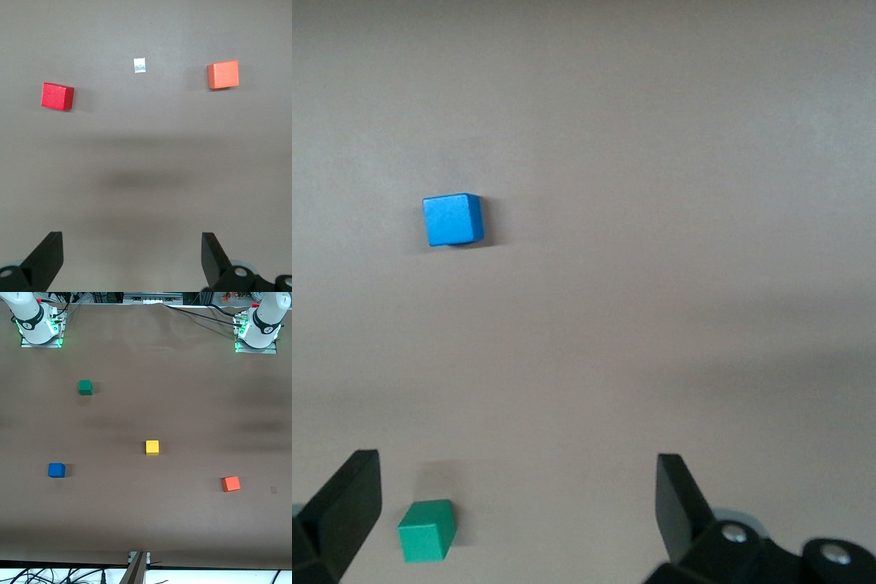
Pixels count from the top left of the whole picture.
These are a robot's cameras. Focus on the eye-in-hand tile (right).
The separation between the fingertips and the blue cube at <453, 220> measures 35.0 centimeters.
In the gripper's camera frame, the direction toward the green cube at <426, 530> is down.
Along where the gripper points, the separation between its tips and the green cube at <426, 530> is 34.1 centimeters.
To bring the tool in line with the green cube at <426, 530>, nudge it left.
